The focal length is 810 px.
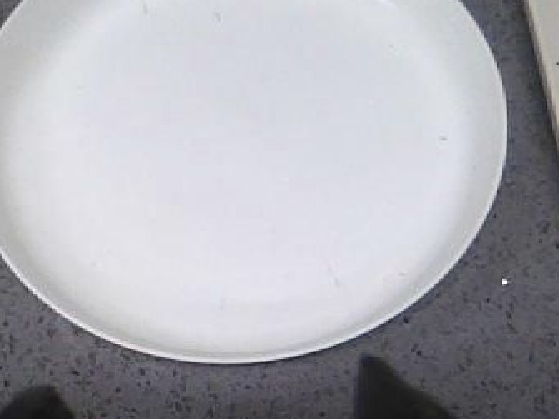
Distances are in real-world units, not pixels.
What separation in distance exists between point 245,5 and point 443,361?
160mm

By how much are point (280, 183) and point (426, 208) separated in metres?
0.051

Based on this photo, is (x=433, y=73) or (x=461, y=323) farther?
(x=433, y=73)

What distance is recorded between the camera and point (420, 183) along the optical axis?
289mm

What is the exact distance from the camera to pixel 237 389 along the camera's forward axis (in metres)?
0.255

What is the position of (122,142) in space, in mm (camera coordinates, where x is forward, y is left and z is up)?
(300, 58, 25)

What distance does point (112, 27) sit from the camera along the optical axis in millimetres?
323

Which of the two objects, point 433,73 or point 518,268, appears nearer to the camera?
point 518,268

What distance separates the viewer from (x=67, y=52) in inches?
12.39

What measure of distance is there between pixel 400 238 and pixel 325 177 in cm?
3.5

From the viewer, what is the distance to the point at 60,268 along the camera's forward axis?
0.268 meters

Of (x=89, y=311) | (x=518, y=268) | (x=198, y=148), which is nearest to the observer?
(x=89, y=311)

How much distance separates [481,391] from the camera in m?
0.256

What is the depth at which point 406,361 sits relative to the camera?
26.1 centimetres

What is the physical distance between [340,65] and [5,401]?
17.1cm

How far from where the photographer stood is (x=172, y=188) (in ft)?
0.949

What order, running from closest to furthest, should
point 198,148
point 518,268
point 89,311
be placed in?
point 89,311 → point 518,268 → point 198,148

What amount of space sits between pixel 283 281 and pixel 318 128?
62 millimetres

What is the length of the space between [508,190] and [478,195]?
25mm

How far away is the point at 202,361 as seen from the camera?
0.246 metres

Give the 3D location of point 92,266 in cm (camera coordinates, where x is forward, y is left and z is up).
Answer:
(27.3, 6.4, -1.9)

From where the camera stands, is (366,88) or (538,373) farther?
(366,88)

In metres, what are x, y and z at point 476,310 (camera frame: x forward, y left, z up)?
(0.269, -0.063, -0.033)
